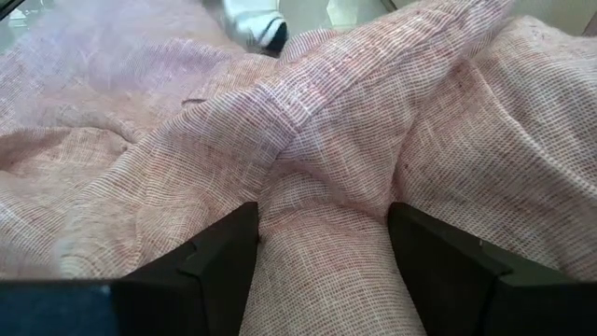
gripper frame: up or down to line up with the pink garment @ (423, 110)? up
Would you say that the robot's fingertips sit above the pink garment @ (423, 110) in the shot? no
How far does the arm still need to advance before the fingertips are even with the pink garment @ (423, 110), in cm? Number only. 0.7
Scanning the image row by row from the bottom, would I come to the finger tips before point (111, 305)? no
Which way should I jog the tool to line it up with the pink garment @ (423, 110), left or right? right
